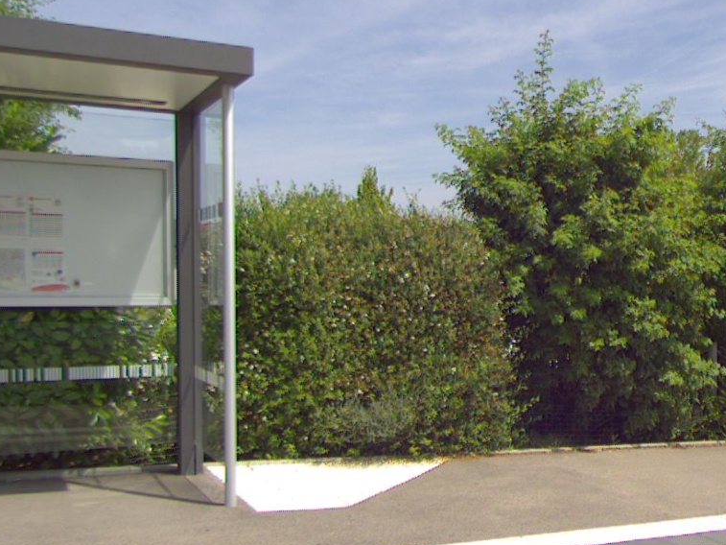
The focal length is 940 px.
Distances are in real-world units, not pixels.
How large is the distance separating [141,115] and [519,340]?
12.4ft

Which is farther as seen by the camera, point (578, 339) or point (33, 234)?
point (578, 339)

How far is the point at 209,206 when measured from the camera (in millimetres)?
5973

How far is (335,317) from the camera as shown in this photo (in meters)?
7.70

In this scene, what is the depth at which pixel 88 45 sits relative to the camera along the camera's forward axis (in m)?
5.27

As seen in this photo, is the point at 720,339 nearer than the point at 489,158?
No

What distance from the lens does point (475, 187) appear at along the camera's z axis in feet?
28.3

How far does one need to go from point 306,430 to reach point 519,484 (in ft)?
6.31

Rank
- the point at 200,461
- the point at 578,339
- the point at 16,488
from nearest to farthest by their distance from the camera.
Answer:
the point at 16,488
the point at 200,461
the point at 578,339

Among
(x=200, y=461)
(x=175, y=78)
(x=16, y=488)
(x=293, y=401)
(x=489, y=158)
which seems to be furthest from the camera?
(x=489, y=158)

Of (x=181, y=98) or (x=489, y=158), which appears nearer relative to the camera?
(x=181, y=98)

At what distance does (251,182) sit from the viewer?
27.5 ft

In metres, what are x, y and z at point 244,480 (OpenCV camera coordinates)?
(-0.79, 1.36, 6.59)

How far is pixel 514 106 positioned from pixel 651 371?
290cm

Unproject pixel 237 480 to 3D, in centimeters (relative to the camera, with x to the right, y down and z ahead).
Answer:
(-83, 136, 660)

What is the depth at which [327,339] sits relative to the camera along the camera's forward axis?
7628 mm

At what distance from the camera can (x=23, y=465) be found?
7.43m

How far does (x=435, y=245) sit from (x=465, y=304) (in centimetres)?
55

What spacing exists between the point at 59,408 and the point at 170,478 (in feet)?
2.91

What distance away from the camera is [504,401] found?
8848 millimetres

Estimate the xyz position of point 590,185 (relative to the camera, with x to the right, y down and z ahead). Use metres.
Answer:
(2.10, -0.78, 8.53)

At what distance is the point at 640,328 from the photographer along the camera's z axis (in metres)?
8.18

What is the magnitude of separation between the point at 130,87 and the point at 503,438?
14.2 ft
